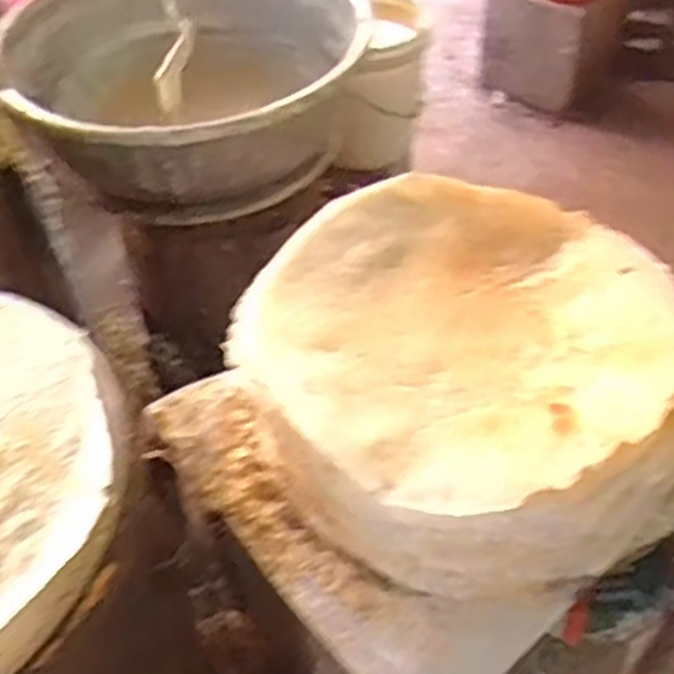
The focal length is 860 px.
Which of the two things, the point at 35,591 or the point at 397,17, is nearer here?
the point at 35,591

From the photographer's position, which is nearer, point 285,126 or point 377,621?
point 377,621

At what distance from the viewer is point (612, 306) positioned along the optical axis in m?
0.745

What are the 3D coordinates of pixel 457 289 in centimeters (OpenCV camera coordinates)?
(11.2, -4.4, 79.4)

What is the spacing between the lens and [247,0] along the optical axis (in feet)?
4.820

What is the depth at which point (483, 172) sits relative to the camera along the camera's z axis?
7.417 ft

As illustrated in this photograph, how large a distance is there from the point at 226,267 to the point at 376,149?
1.469 ft

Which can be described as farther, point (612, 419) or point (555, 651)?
point (555, 651)

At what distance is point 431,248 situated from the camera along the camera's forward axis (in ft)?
2.656

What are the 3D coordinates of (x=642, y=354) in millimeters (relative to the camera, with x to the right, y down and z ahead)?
(235, 13, 669)

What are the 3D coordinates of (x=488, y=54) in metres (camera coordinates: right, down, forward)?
(0.430, -0.803, 2.422)

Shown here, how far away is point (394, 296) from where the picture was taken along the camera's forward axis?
0.780 m

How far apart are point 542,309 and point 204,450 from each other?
0.353 m

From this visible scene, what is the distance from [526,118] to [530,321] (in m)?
1.722

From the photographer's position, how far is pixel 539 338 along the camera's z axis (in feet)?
2.417

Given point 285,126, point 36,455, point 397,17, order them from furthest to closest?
point 397,17 → point 285,126 → point 36,455

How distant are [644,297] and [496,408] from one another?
17.5 centimetres

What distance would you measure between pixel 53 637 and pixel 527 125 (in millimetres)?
2082

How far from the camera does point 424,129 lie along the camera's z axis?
227.3cm

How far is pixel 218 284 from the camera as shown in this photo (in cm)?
142.9

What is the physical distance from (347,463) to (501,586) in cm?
16.7

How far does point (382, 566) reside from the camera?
0.698m

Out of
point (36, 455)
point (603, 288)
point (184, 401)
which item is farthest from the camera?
point (184, 401)
